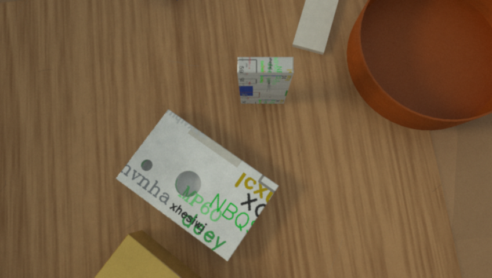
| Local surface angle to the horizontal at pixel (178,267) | 90 deg |
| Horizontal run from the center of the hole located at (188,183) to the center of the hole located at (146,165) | 3.4 centimetres |
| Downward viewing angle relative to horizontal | 80 deg |
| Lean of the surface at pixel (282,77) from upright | 0 deg |
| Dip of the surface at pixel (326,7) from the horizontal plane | 0 deg |
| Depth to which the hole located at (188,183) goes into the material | 0.9 centimetres |
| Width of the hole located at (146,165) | 0.9 centimetres |
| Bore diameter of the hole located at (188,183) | 1.9 centimetres |
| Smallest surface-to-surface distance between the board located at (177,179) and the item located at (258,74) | 3.8 centimetres |
